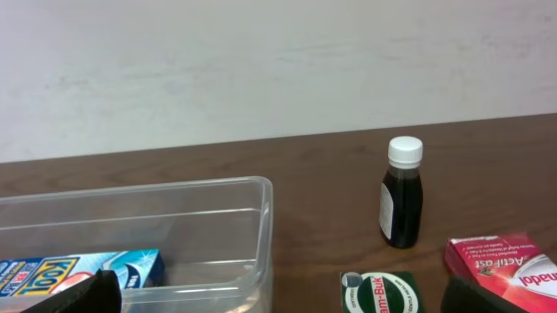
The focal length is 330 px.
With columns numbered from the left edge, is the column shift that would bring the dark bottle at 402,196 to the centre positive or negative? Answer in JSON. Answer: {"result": "negative"}
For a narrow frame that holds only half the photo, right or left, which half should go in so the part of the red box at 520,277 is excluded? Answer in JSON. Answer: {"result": "left"}
